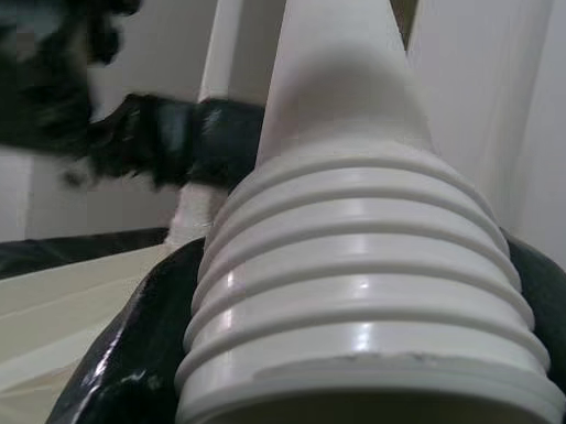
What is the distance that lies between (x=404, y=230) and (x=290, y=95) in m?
0.038

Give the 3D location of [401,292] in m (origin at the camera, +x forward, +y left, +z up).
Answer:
(0.052, -0.014, -0.009)

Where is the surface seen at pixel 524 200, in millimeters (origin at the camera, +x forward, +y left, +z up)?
(462, -253, 12)

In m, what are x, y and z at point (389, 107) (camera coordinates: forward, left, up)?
(0.074, -0.018, 0.017)

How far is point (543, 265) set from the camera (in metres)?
0.070

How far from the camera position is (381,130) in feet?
0.227

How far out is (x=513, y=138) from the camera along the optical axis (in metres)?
0.467

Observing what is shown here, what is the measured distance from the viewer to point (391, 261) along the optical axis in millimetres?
53

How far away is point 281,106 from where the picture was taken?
0.081 metres

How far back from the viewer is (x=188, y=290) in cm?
7.0

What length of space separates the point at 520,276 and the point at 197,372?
0.163ft

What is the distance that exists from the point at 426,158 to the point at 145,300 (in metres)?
0.046

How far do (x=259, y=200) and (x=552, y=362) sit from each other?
46 millimetres

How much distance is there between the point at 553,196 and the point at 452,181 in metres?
0.462

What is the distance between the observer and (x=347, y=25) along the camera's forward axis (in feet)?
0.286

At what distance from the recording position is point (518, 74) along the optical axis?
46.7cm

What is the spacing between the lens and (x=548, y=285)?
0.217ft
